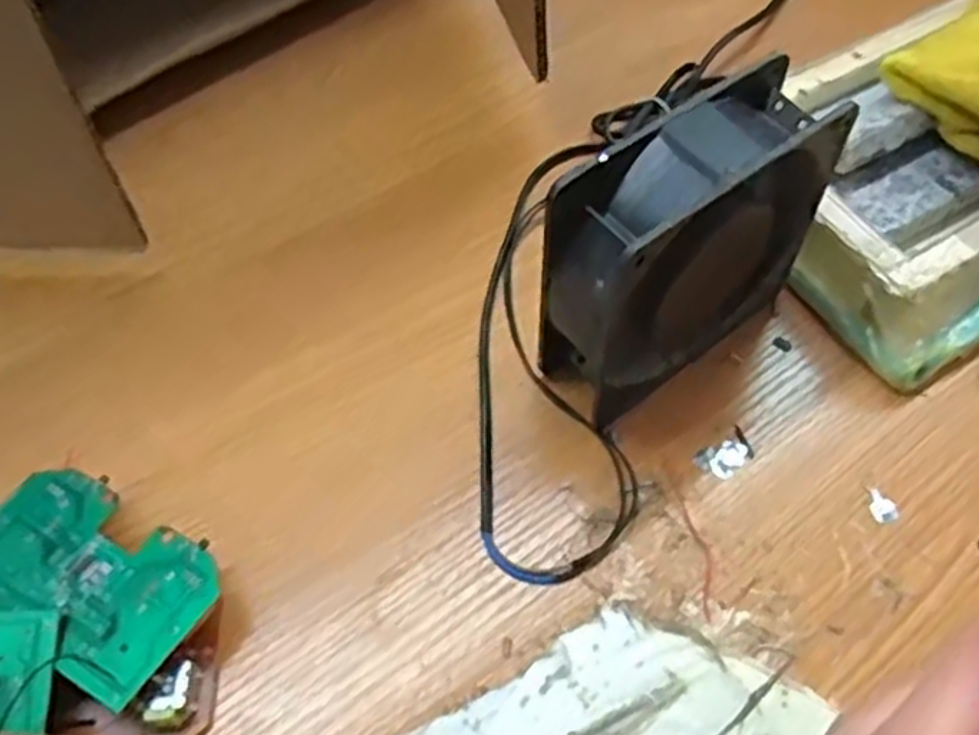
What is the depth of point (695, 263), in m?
0.34
